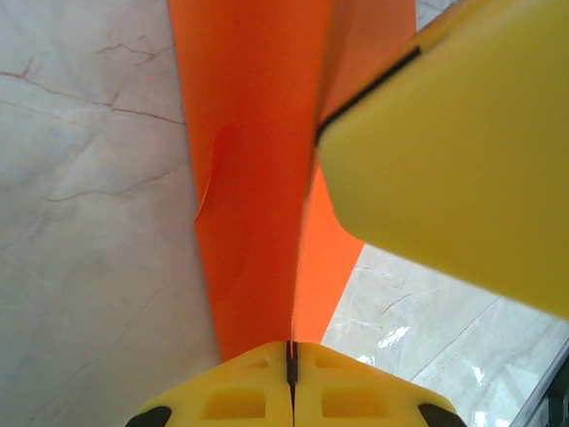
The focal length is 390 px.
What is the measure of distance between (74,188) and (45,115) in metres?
0.014

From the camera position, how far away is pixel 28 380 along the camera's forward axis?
0.072 meters

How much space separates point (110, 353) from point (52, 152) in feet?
0.140

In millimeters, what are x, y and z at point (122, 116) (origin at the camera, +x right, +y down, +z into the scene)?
(-33, -20, 79)

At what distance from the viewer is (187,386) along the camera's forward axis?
0.224 ft

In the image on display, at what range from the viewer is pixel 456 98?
0.036m

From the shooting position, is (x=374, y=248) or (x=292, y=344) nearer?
(x=292, y=344)

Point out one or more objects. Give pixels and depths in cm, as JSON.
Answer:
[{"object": "paper", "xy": [256, 178], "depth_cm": 9.5}]

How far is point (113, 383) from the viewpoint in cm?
8.2

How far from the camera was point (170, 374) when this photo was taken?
9.0cm

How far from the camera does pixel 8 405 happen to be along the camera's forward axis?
7.1cm

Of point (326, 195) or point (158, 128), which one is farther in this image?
point (326, 195)

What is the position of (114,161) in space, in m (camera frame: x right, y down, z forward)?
(-0.035, -0.011, 0.079)

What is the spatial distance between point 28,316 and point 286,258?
0.057m

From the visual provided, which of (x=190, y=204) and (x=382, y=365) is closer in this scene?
(x=190, y=204)

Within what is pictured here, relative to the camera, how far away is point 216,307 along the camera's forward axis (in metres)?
0.095

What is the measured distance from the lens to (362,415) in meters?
0.070
